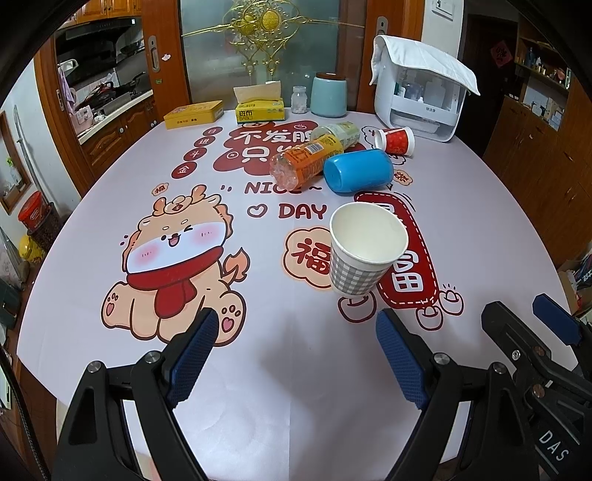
Camera distance of the tablecloth at (x=296, y=388)?
(A) 185 millimetres (B) 340 millimetres
(A)
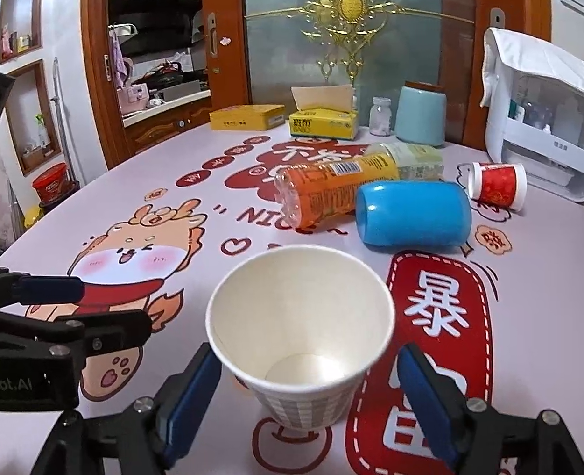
Camera distance of the red paper cup at (x=496, y=185)?
(A) 1004 millimetres (B) 453 millimetres (C) 674 millimetres (D) 305 millimetres
(D)
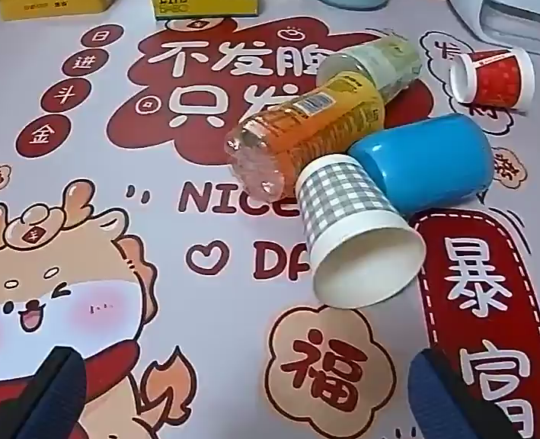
Camera distance of the red paper cup at (x=493, y=80)?
(A) 1472 millimetres (B) 792 millimetres (C) 426 millimetres (D) 229 millimetres
(C)
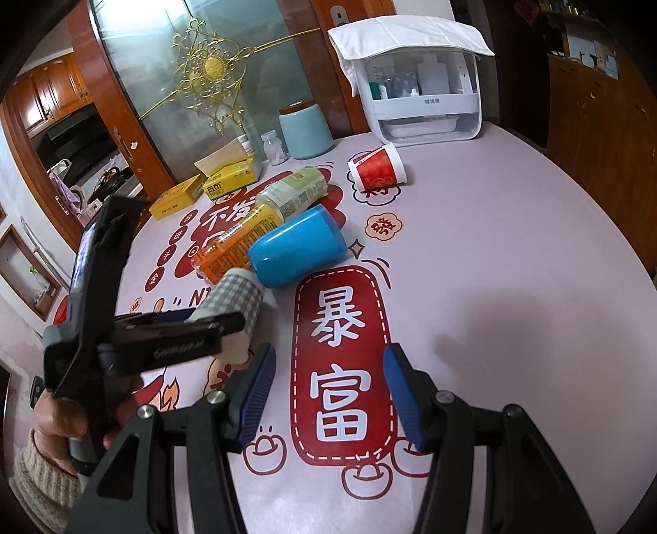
Camera distance of the cup at (x=236, y=302)?
(A) 227 millimetres (B) 469 millimetres (C) 971 millimetres (D) 2010 millimetres
(A)
